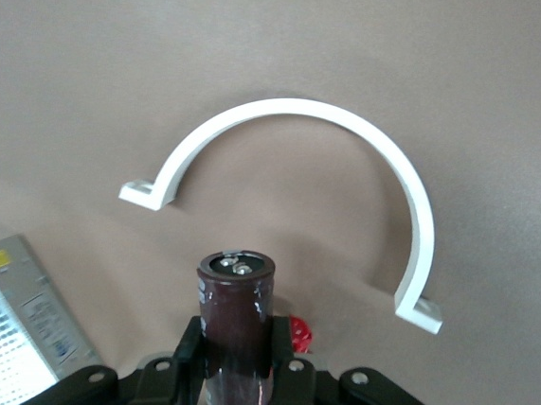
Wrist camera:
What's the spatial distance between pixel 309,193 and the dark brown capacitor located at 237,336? ~10.9 centimetres
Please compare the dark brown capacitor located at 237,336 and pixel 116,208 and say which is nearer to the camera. the dark brown capacitor located at 237,336
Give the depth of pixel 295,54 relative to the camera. ~20.8 centimetres
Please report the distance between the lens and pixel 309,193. ~22.3 centimetres
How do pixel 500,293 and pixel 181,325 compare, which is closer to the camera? pixel 500,293
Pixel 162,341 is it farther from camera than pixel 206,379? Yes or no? yes
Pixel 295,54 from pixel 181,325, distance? ~19.3 centimetres
